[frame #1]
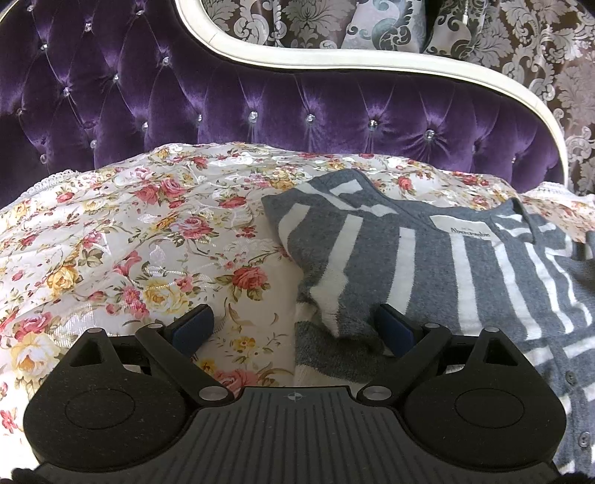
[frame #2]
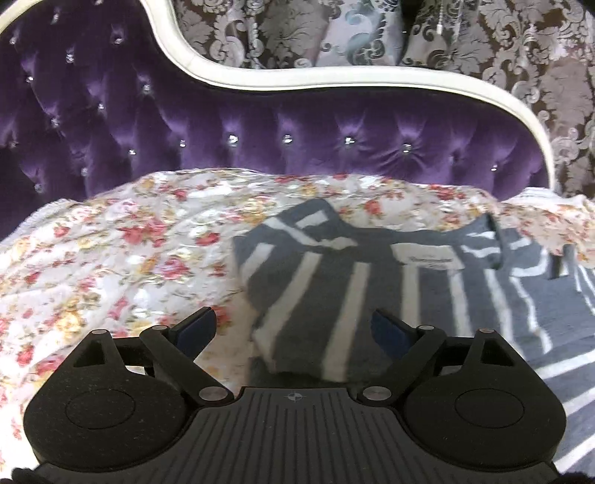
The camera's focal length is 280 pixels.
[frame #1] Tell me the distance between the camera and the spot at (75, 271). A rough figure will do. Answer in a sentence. Its depth is about 14 centimeters.
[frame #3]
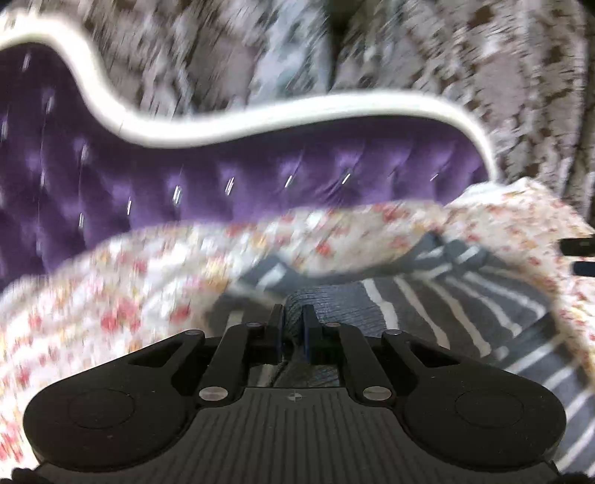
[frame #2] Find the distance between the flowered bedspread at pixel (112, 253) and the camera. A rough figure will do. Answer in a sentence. It's about 23 centimeters away.
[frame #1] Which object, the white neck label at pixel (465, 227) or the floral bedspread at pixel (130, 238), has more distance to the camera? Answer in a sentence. The white neck label is further.
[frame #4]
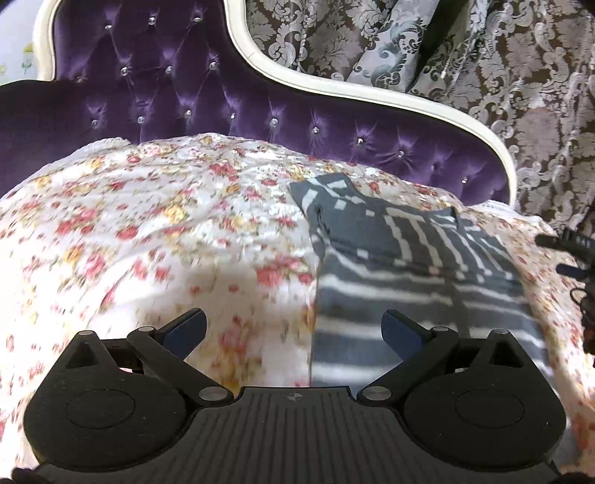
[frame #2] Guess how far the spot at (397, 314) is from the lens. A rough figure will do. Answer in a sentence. I'd say 18 centimeters.
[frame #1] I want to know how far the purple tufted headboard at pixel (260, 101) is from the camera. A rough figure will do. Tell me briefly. 38 centimeters.
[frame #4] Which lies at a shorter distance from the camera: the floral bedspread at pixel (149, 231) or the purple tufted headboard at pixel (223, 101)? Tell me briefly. Closer: the floral bedspread
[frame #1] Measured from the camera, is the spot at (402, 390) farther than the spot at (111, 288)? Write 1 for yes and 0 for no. 0
